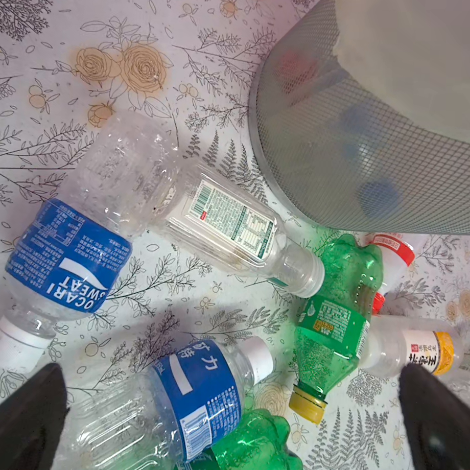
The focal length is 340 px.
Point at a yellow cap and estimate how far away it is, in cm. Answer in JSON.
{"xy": [306, 405], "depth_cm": 30.1}
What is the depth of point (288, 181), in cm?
32.6
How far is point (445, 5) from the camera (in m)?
0.134
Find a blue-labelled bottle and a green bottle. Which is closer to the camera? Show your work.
Blue-labelled bottle: at (71, 254), depth ≈ 20.0 cm
Green bottle: at (333, 320), depth ≈ 31.0 cm
Comparison: 20.0 < 31.0
Answer: blue-labelled bottle
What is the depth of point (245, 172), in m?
0.343
